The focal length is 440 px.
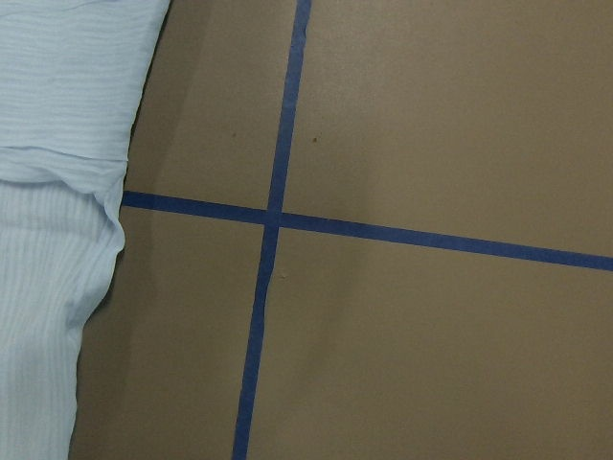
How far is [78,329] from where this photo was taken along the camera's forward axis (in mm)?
272

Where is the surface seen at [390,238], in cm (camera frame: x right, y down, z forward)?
(5.7, 0.7, 30.4)

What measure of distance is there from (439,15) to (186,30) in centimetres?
17.7

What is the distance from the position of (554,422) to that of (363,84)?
0.273 meters

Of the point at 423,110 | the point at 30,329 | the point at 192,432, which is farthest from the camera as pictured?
the point at 423,110

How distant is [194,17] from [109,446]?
283 mm

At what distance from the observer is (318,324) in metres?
0.297

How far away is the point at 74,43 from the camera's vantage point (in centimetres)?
28.1

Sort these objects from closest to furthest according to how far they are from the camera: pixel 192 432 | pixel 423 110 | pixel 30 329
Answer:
pixel 30 329 → pixel 192 432 → pixel 423 110

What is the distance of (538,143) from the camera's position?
1.047 ft

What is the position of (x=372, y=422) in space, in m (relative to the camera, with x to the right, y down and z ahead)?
(0.043, 0.130, 0.298)

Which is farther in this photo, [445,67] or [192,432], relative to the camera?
[445,67]

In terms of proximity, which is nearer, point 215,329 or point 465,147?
point 215,329

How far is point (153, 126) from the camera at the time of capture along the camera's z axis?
0.952 ft

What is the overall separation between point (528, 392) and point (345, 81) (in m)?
0.252

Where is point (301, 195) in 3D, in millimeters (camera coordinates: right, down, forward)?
(-4, -23, 299)

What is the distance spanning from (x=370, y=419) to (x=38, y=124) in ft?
0.938

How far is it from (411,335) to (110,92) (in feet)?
0.826

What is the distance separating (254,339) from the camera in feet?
0.958

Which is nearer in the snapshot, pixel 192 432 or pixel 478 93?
pixel 192 432

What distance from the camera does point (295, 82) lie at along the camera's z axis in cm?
30.2

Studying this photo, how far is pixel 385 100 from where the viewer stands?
1.010 ft

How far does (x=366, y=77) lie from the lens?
30.7 centimetres
